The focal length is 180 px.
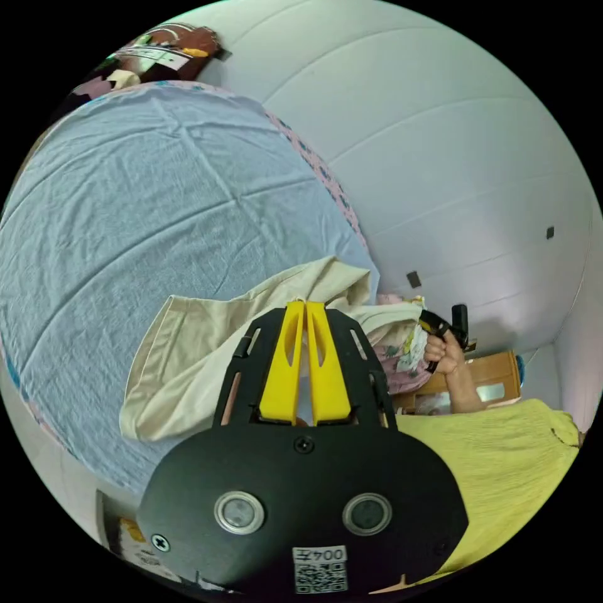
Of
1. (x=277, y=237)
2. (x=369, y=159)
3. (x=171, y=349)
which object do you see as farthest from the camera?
(x=369, y=159)

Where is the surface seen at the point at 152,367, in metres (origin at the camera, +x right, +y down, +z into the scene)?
(-0.230, 0.092, 0.197)

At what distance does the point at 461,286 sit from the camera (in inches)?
58.72

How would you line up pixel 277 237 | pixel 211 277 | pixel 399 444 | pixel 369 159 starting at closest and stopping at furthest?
1. pixel 399 444
2. pixel 211 277
3. pixel 277 237
4. pixel 369 159

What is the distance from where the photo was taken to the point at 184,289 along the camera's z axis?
26.8 centimetres

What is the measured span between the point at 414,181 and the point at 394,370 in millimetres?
1689

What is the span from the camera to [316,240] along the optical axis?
24.88 inches

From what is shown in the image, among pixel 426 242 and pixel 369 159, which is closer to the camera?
pixel 369 159

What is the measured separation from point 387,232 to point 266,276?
1.371 metres

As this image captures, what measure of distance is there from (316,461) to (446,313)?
8.579ft

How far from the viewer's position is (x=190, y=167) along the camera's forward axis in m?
0.304

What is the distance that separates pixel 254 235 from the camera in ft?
1.376

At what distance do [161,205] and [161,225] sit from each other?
0.172 ft

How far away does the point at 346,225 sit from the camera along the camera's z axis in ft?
3.002

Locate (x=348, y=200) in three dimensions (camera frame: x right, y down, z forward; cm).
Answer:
(31.5, -76.6, 113.1)

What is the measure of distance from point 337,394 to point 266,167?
2.389 ft

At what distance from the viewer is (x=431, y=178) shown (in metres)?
0.871

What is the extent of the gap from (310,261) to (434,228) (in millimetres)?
1341

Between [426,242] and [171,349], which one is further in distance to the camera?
[426,242]

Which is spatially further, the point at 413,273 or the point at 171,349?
the point at 413,273

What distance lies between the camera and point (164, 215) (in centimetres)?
25.6

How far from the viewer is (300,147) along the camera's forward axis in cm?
82.7

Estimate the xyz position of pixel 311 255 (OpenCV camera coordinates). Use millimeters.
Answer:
(23, -169, 580)
